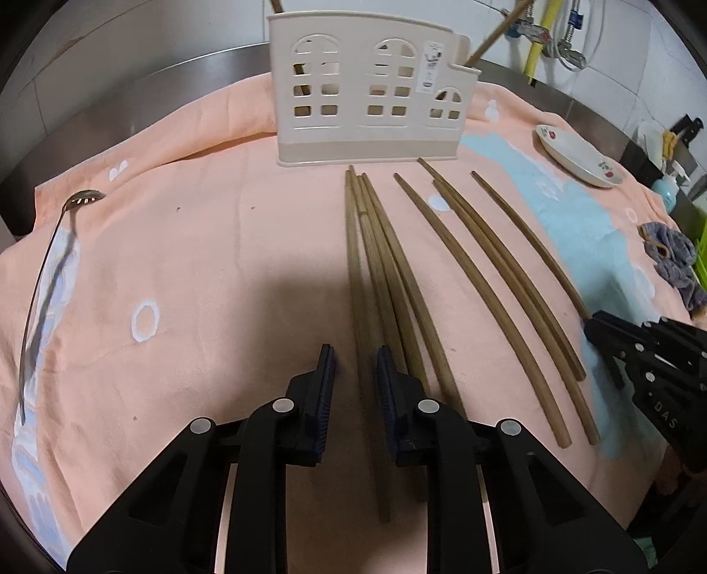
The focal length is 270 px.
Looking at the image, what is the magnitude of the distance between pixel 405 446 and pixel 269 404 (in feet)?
0.140

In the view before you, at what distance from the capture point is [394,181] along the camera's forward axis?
219mm

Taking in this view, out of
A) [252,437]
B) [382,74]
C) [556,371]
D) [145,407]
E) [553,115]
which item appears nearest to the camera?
[252,437]

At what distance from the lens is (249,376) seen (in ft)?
0.382

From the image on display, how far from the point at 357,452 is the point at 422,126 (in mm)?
258

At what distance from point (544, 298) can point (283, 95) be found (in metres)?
0.248

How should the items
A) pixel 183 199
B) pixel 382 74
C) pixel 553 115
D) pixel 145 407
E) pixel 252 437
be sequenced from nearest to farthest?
pixel 252 437 → pixel 145 407 → pixel 382 74 → pixel 183 199 → pixel 553 115

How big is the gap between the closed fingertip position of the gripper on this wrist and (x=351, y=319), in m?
0.020

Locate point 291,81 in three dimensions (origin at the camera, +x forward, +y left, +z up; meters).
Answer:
(0.165, 0.050, 0.159)

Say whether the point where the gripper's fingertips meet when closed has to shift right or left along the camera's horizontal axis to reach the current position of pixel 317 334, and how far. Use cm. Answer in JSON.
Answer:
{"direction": "left", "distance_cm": 1.9}

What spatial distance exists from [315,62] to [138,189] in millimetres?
204

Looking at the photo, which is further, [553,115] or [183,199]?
[553,115]

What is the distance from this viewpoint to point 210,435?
0.198 feet

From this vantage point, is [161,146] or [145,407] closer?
[145,407]

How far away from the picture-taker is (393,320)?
140 millimetres

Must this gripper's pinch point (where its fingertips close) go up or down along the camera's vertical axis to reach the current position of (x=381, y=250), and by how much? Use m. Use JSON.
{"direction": "up", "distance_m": 0.057}

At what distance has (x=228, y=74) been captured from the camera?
205 mm

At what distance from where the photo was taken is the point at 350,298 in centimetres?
14.6

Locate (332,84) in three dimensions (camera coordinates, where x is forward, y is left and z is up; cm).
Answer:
(17.3, 1.8, 16.0)

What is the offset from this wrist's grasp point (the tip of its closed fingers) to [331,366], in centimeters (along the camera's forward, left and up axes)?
(-2.0, 1.0, 0.1)

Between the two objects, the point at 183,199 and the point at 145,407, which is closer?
the point at 145,407

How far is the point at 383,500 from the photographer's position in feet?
0.287

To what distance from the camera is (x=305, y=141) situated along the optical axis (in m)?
0.212

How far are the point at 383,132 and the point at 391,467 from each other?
24.7 cm

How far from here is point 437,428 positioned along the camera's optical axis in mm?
66

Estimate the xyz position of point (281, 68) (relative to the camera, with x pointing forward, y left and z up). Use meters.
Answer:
(0.153, 0.057, 0.166)

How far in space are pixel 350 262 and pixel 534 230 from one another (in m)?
0.169
